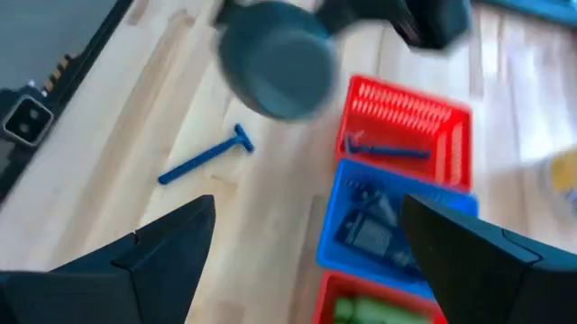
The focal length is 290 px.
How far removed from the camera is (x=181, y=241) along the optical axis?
79mm

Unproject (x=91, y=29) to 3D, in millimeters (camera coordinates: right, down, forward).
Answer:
(-268, -182, 399)

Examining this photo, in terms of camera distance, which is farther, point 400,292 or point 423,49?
point 400,292

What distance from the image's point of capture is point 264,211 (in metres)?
0.34

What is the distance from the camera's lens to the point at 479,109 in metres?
0.43

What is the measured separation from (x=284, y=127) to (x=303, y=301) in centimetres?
20.5

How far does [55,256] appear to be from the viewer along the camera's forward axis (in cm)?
29.4

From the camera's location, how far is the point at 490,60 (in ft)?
1.53

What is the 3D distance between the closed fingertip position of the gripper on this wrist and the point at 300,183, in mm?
244

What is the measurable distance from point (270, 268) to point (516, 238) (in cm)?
27.3

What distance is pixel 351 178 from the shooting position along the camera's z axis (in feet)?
1.08

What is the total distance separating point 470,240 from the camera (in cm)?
7.3

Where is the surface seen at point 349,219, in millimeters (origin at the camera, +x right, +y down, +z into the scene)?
(71, 66, 337)

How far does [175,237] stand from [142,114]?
1.093ft

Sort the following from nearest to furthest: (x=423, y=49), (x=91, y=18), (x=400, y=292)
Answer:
(x=423, y=49), (x=400, y=292), (x=91, y=18)

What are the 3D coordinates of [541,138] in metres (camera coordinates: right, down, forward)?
(0.368, -0.034, 0.420)

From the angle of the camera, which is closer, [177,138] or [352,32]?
[177,138]

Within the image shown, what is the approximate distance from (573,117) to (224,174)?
0.52 meters

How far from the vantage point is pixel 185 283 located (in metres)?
0.08

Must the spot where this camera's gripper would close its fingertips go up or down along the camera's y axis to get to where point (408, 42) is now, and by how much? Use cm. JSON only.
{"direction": "up", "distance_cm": 9.8}

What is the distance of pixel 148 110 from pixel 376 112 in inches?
11.49

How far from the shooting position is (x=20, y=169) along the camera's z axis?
320 millimetres

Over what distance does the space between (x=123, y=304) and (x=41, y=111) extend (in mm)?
365

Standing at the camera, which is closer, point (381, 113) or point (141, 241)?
point (141, 241)

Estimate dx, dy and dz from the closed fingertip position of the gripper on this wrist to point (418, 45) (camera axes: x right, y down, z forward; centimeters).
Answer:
(7.5, -9.4, 8.0)

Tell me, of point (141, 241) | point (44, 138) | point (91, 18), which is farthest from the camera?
point (91, 18)

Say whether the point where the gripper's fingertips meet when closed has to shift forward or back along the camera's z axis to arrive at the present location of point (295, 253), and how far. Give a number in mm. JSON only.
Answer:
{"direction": "forward", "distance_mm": 213}
